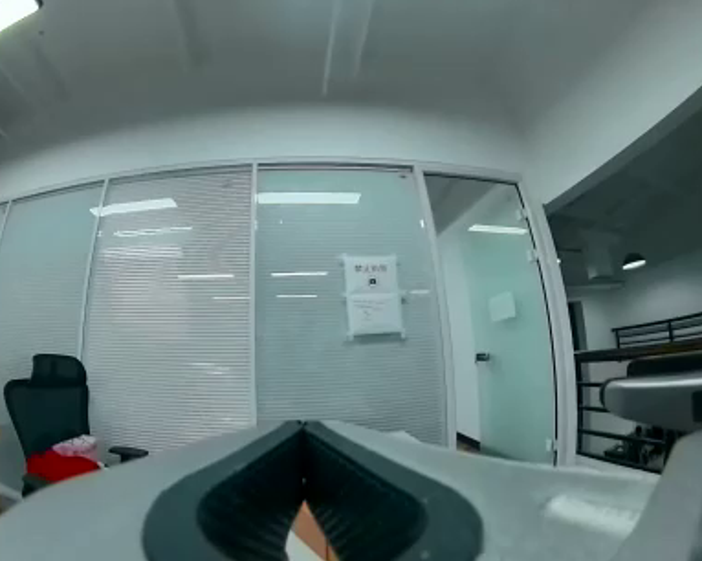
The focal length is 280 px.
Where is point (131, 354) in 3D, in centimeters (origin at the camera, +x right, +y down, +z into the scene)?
(-119.5, 41.5, 119.8)

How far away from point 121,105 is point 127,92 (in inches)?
6.10

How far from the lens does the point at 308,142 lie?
172.4 centimetres

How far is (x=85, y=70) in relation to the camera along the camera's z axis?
53.86 inches

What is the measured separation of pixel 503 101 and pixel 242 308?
9.203 feet

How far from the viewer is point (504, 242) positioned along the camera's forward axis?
7.146 ft

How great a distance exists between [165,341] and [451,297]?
2.441 metres

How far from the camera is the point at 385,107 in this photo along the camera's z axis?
1.921 meters

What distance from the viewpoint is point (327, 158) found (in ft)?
5.569

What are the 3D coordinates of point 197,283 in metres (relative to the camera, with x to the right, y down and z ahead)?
(-0.843, 0.013, 1.372)

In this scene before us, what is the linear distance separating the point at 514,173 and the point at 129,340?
288.8 cm

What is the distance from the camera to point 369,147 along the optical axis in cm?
180.1

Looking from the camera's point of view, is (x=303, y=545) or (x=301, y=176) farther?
(x=301, y=176)

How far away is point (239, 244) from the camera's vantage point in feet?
4.831

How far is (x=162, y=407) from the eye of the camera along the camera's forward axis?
3.844 ft

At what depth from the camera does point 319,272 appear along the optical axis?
5.010ft

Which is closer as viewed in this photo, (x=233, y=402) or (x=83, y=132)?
(x=233, y=402)

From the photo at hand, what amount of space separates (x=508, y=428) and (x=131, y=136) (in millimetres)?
3775

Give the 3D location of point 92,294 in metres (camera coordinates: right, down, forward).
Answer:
(-1.525, 0.076, 1.217)

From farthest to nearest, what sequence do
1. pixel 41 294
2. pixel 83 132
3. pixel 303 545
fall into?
pixel 83 132
pixel 41 294
pixel 303 545

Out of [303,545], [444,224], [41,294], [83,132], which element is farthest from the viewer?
[444,224]

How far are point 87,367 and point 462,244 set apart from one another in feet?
10.360

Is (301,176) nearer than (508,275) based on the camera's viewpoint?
Yes
